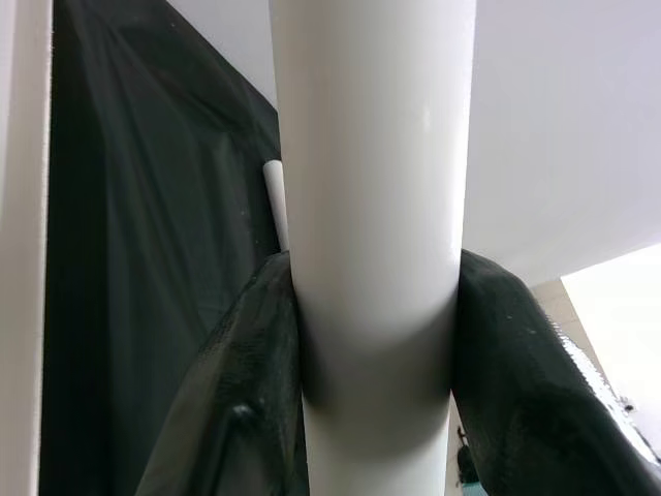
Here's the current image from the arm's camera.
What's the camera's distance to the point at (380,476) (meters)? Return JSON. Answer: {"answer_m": 0.083}
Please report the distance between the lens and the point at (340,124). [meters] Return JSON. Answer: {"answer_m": 0.064}
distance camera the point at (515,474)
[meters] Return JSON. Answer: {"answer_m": 0.059}
